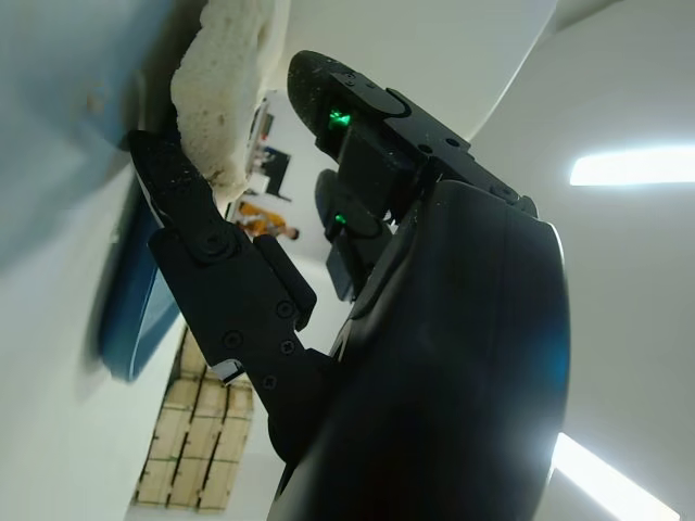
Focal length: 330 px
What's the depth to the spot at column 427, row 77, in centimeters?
19.4 cm
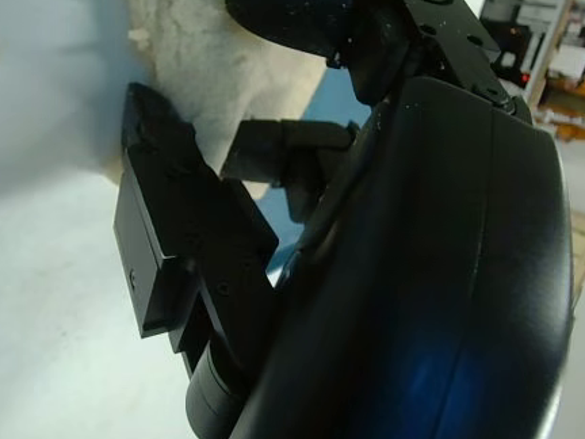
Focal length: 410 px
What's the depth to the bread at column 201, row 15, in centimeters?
11.6 cm
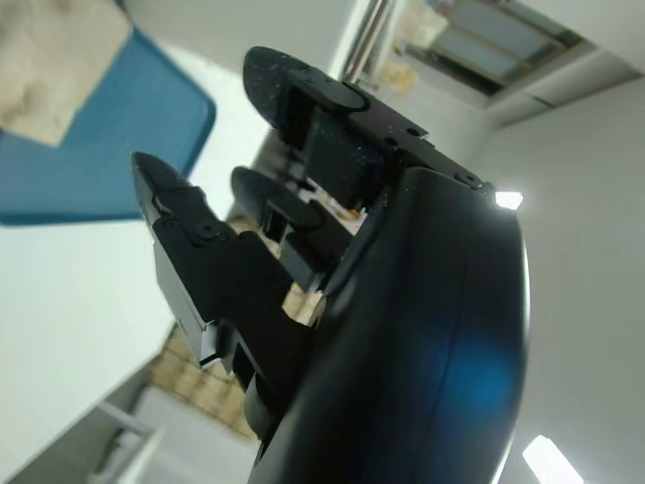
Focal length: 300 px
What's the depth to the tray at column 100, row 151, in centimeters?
26.3 cm
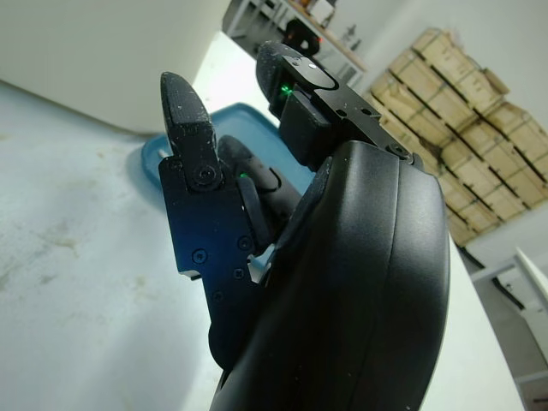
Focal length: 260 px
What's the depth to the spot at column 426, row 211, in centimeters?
7.0 cm
